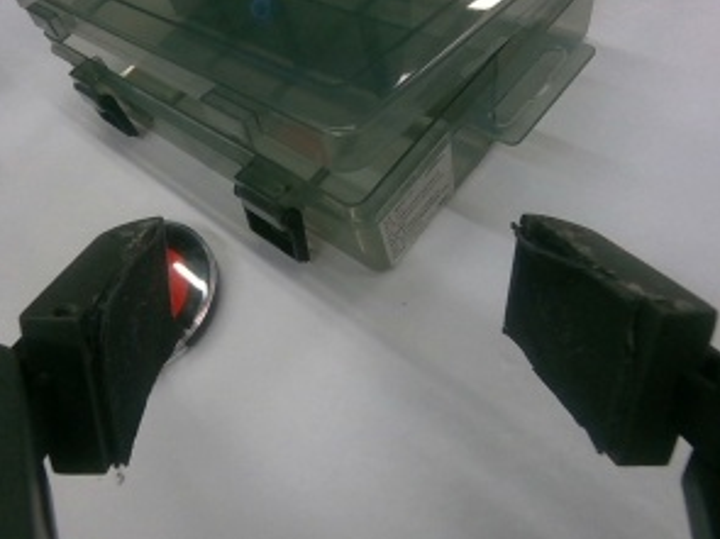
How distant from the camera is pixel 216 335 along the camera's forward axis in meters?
0.18

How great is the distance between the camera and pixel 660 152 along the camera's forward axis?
0.18m

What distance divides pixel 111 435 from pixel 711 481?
0.258 ft

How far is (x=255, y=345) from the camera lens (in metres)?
0.17

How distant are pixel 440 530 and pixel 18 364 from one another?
11.0 cm

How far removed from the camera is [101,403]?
2.73 inches

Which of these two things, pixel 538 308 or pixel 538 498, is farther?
pixel 538 498

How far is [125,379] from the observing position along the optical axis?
7.6cm

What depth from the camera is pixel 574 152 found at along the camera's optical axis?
18.5cm

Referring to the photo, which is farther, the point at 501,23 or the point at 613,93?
the point at 613,93

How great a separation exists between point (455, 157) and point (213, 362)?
0.336 feet

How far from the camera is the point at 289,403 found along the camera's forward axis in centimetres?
16.1

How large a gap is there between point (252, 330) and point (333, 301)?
29 millimetres

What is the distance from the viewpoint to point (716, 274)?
0.15 m

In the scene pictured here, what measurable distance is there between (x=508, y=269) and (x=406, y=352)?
0.134 feet

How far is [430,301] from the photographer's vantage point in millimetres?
169

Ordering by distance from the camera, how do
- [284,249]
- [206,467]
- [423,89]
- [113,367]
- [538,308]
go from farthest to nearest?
1. [284,249]
2. [206,467]
3. [423,89]
4. [538,308]
5. [113,367]

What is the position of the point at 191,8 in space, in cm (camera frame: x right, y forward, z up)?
(-8.6, 26.0, 13.3)

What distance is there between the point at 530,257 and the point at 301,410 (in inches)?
3.57

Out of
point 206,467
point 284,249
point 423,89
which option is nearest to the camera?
point 423,89

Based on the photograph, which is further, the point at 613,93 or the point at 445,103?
the point at 613,93

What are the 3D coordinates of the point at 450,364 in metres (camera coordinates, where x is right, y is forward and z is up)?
(0.025, 0.157, -0.027)

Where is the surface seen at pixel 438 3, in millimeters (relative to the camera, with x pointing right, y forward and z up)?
(34, 236, 117)
